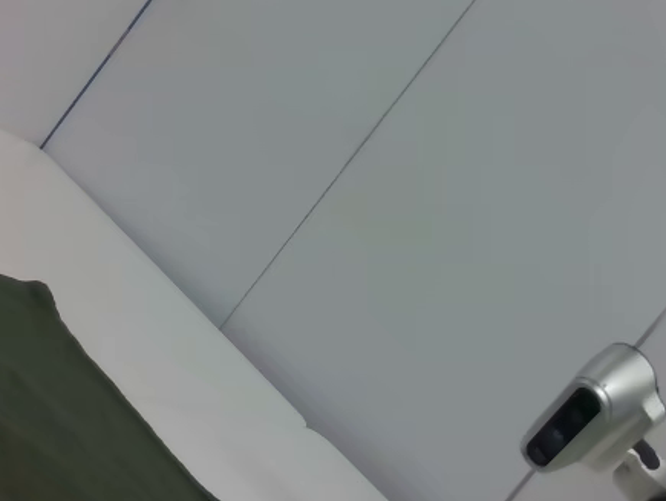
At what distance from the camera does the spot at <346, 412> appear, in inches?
40.4 in
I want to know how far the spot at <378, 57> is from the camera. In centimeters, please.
109.8 cm
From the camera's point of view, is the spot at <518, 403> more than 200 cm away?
Nope
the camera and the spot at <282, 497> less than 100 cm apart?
Yep
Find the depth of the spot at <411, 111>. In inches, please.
42.2 in
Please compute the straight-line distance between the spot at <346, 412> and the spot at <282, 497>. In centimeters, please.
27.9 cm
